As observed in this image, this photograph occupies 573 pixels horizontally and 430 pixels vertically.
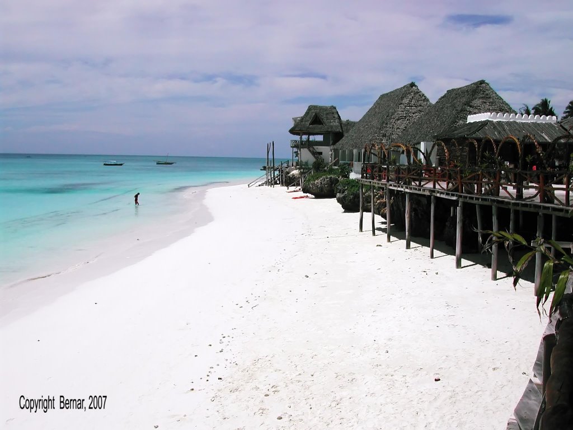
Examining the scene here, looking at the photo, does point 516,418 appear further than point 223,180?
No

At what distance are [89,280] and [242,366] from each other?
739 cm

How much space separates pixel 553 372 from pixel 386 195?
1528 cm

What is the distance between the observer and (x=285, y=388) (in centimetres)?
690

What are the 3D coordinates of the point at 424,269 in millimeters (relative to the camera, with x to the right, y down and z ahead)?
(3724, 1473, 12484)

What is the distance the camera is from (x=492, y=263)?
36.8ft

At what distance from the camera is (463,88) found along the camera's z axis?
921 inches

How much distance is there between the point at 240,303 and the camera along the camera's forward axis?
34.2 ft

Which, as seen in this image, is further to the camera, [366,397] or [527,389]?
[366,397]

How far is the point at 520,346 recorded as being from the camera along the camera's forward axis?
7.70 meters

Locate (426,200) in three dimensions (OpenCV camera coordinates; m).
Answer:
(4.98, -0.53, 16.50)

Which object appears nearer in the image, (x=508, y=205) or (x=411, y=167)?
(x=508, y=205)

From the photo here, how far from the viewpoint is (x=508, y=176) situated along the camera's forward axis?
1305 cm

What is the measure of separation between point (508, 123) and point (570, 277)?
16689 mm

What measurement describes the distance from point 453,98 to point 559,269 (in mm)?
21721

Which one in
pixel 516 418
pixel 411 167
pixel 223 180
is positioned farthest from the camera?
pixel 223 180

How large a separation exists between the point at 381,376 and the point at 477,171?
701cm

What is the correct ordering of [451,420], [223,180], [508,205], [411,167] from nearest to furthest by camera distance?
1. [451,420]
2. [508,205]
3. [411,167]
4. [223,180]

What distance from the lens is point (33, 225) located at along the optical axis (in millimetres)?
24656

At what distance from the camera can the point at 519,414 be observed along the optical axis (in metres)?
2.76

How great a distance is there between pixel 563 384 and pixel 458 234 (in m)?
10.7

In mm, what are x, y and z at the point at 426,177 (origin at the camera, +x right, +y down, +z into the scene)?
(4277, -1157, 14164)

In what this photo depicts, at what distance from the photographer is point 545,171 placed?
31.6ft
